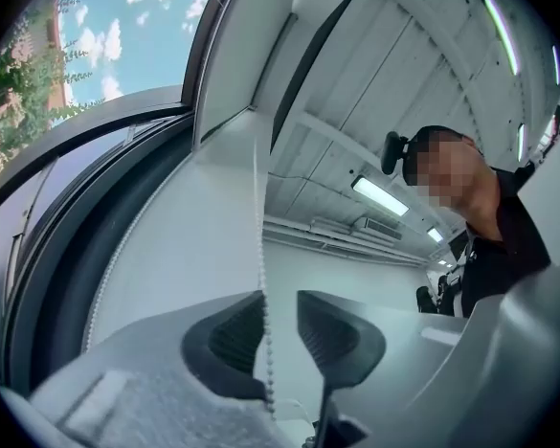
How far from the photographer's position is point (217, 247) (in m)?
0.215

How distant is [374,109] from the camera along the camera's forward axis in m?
1.060

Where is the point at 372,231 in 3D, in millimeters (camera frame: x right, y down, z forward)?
(1517, 119, 2147)

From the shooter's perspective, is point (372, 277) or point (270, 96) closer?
point (270, 96)

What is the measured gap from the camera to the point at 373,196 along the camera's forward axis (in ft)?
5.029

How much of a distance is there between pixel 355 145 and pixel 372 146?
0.963ft

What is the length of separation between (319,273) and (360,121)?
2.038m

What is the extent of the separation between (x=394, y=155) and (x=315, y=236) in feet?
6.203

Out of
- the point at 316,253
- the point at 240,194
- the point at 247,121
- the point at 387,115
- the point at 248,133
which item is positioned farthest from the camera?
the point at 316,253

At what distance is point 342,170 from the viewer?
1.621 meters

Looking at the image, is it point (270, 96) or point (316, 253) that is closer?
point (270, 96)

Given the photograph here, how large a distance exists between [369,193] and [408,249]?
9.786ft

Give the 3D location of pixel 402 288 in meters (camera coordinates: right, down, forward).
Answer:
(2.922, 1.540, 2.707)

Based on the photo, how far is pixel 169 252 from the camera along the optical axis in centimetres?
17.8

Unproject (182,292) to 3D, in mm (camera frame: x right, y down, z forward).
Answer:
(-126, 90, 156)

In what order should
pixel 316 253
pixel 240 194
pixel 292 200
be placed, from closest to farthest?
pixel 240 194, pixel 292 200, pixel 316 253

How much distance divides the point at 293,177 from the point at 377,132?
108.5 centimetres

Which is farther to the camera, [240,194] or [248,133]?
[248,133]

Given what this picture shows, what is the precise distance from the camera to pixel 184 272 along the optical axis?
0.172 m

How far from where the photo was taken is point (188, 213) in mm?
228

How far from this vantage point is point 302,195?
75.38 inches

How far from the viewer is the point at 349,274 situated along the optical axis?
7.710 ft

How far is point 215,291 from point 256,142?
0.537m
